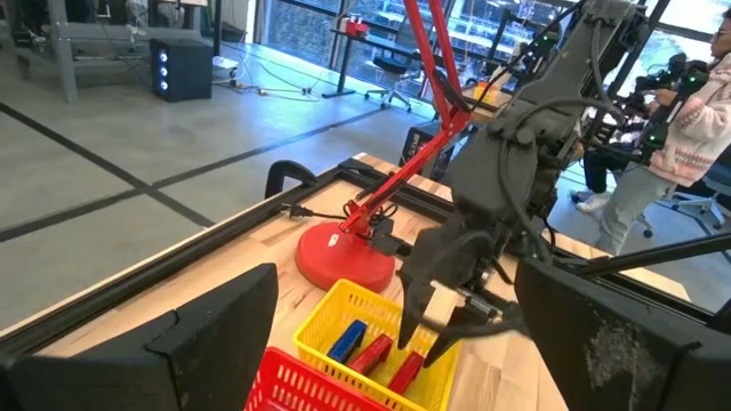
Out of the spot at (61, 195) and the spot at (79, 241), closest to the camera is the spot at (79, 241).
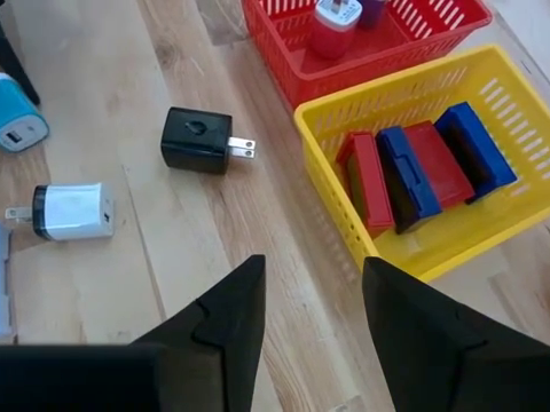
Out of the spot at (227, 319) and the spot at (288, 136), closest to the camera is the spot at (227, 319).
